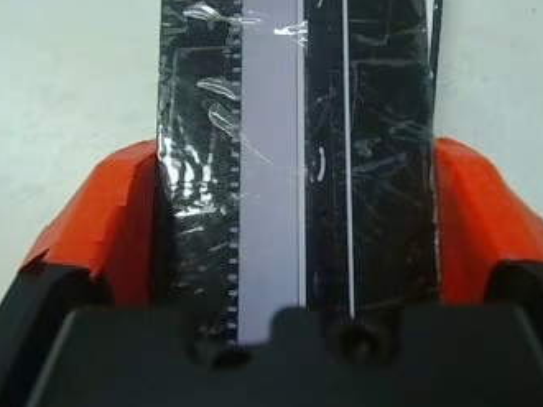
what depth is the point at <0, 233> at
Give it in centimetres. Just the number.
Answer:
13.3
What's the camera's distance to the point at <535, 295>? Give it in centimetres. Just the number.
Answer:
7.5
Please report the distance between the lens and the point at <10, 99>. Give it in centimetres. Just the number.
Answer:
15.3
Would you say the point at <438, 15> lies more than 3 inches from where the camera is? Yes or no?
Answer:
Yes.
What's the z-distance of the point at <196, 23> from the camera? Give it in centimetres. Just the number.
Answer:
11.7
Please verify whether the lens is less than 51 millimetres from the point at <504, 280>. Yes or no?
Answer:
No.
